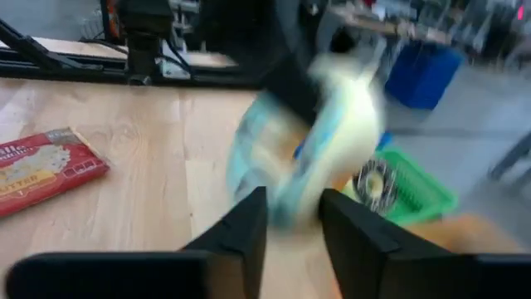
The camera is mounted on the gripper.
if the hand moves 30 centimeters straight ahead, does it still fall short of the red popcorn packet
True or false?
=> False.
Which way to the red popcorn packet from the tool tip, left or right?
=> left
